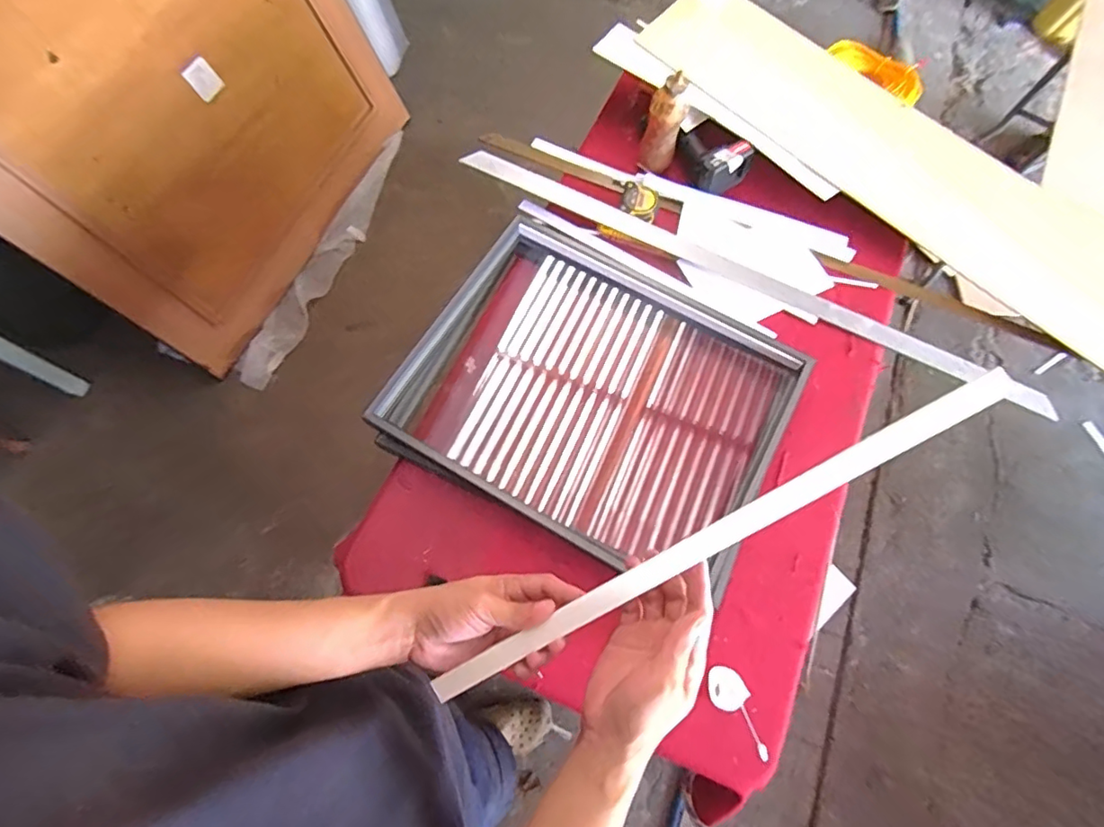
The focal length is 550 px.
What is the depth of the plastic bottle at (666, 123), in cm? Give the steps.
Endpoints: (679, 71), (648, 171)
Actual size ≈ 17.4 cm
Size in the image = √((679 - 648)² + (171 - 71)²) = 105 px
Depth = focal length × actual size / size in the image = 550 × 17.4 / 105 = 91.1 cm
